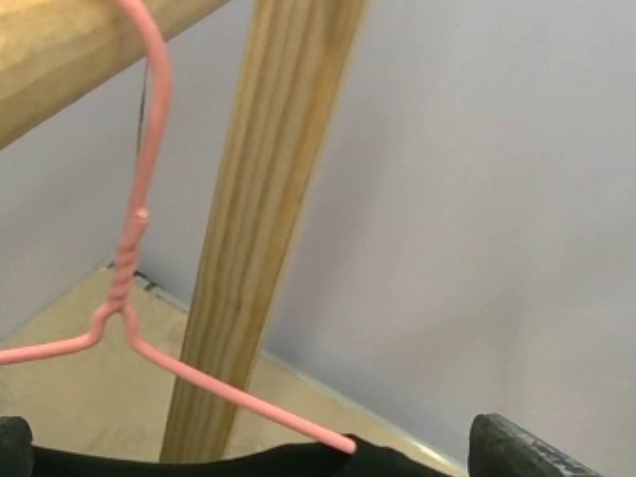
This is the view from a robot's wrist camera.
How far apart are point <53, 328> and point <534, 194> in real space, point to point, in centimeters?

52.4 cm

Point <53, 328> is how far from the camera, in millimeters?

804 mm

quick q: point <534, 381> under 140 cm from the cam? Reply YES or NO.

YES

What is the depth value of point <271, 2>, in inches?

12.8 in

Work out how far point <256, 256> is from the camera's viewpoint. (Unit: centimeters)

40.0 cm

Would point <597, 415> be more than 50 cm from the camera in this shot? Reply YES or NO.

YES

